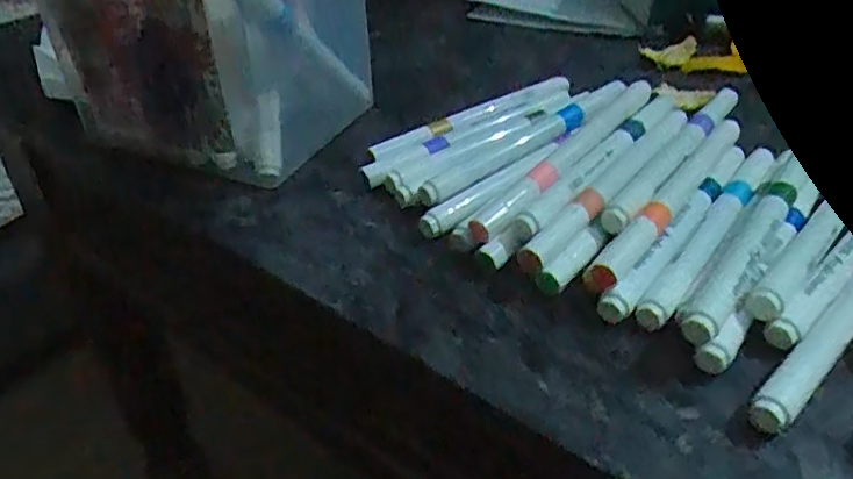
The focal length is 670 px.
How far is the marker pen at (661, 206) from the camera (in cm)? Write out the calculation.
Edges: (737, 125), (590, 289)
Real span across the line of sight ≈ 9.5 cm
Span in the image = √((737 − 590)² + (289 − 125)²) = 220 px
Distance = focal length × real span / span in the image = 670 × 9.5 / 220 = 28.9 cm
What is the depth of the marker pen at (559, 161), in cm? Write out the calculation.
Edges: (471, 236), (648, 83)
Real span across the line of sight ≈ 10.7 cm
Span in the image = √((648 − 471)² + (236 − 83)²) = 234 px
Distance = focal length × real span / span in the image = 670 × 10.7 / 234 = 30.6 cm
